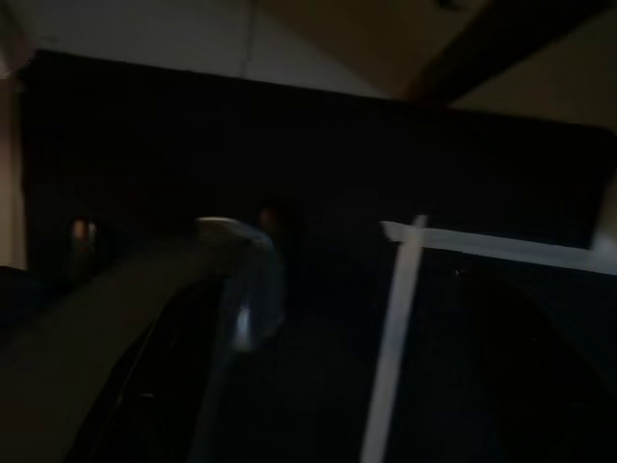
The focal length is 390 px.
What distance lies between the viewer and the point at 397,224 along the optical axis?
2.131 ft

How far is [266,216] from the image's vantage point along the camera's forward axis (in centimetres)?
64.0

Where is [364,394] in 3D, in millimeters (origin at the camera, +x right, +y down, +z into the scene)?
(100, 290, 670)

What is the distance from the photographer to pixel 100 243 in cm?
64.3

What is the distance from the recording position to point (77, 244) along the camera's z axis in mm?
650

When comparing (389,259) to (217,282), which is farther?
(389,259)

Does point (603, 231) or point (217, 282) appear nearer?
point (217, 282)

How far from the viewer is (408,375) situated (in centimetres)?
65.8

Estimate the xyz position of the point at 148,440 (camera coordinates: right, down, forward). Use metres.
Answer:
(-0.027, 0.037, 0.067)

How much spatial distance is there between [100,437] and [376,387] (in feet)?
2.149

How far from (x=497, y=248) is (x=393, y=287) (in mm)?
195

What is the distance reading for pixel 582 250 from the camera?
2.204ft

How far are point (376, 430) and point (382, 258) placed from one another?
30.2cm

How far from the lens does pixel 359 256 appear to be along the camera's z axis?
645mm

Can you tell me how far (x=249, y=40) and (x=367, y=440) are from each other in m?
0.717

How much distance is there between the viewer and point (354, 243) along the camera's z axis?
64.4cm

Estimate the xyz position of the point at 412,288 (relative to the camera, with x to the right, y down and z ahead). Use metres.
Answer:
(0.176, 0.104, 0.651)

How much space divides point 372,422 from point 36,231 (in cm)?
65.5

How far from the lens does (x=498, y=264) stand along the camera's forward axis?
0.640 m

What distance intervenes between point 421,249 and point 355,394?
276mm
